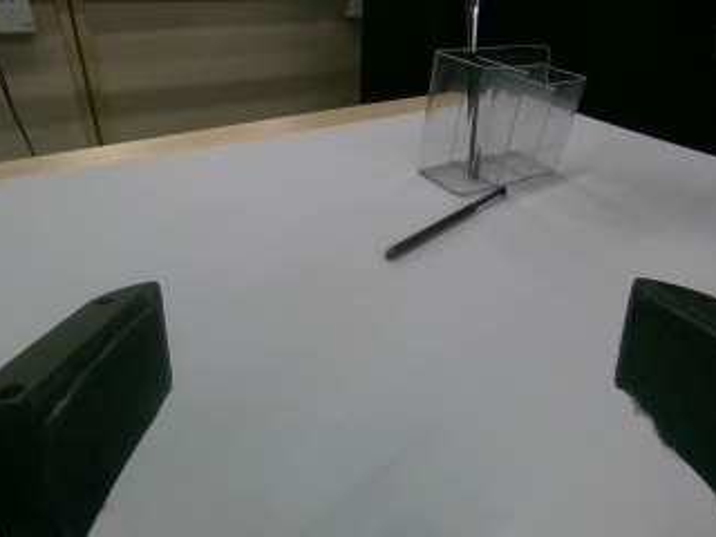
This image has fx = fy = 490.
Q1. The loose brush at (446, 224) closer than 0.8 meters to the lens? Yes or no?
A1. Yes

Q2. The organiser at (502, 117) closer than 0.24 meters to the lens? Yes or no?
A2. No

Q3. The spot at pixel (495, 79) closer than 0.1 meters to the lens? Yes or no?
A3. No

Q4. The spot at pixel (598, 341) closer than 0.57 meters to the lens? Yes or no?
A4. Yes

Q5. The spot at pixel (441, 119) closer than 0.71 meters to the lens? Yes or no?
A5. Yes

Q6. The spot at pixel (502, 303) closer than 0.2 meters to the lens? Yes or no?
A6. No

